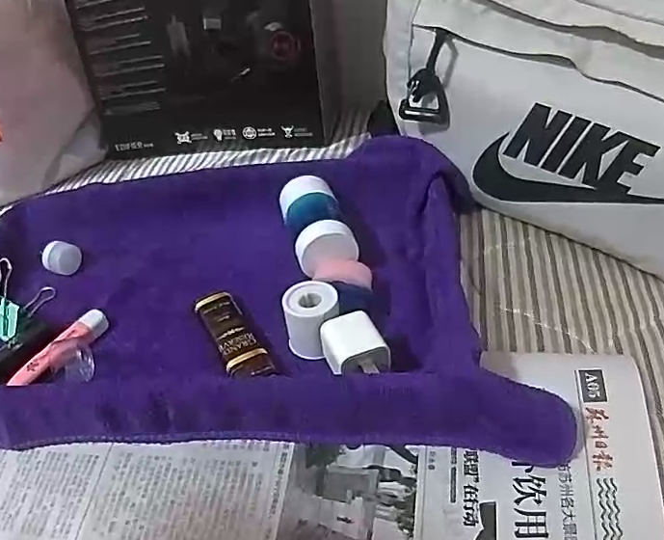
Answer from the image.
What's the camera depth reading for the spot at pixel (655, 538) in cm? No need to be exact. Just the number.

21

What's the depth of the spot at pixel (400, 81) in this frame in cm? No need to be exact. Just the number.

42

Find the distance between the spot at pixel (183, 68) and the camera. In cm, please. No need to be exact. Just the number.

49

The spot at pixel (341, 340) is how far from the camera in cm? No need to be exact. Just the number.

29

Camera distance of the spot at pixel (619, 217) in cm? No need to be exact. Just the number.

34

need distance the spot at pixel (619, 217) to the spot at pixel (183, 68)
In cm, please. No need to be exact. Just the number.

36

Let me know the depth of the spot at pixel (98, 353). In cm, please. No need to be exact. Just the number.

34

